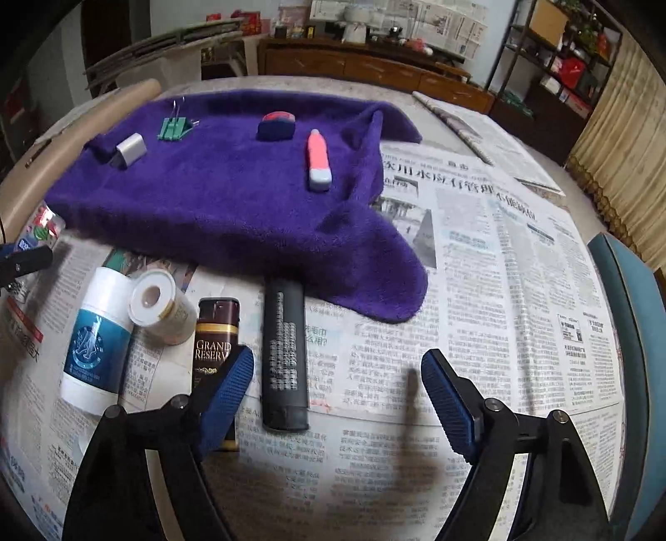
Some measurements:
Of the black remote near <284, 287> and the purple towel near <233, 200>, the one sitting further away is the purple towel.
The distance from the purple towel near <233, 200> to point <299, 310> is 0.100 m.
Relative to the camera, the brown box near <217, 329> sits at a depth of 0.113 m.
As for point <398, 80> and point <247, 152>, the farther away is point <398, 80>.
